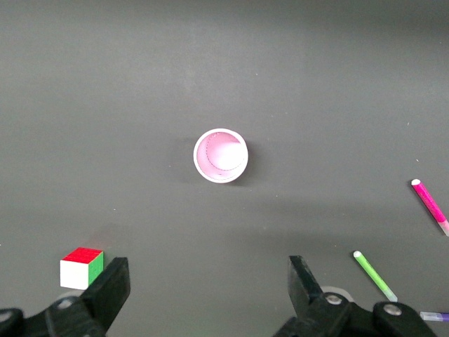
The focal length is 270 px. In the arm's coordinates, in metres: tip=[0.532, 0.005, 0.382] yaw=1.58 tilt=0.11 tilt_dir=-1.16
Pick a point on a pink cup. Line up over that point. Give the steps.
Pink cup: pixel (220, 152)
Spot straight below the gripper: (241, 177)
Gap right in the picture ≈ -0.040 m
Gap up in the picture ≈ 0.049 m
Picture right, in the arm's axes = (cos(yaw), sin(yaw)) = (cos(1.58), sin(1.58)) = (-0.009, 1.000)
Picture up, in the arm's axes = (-sin(yaw), cos(yaw)) = (-1.000, -0.009)
Move = gap right × picture right + gap up × picture up = -0.040 × (-0.009, 1.000) + 0.049 × (-1.000, -0.009) = (-0.049, -0.040) m
Target = tip + move = (0.532, 0.005) + (-0.049, -0.040) = (0.483, -0.035) m
Length of the move = √((-0.049)² + (-0.040)²) = 0.063 m
Already lined up (within 0.02 m)? 0.063 ≥ 0.02, so no
